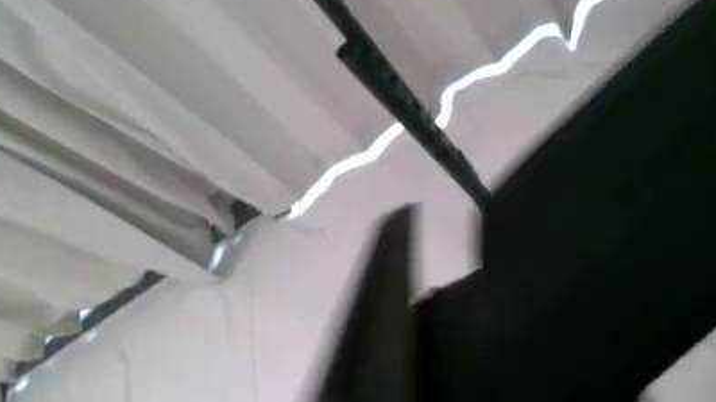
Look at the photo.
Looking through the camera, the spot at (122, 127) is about 154cm away.
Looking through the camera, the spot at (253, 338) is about 161cm away.
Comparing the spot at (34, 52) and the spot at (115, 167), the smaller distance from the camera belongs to the spot at (34, 52).
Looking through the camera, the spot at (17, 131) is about 146cm away.
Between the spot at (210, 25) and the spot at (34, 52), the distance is 38cm.
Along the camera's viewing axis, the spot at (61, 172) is 154cm out.
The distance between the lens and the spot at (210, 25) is 140cm.
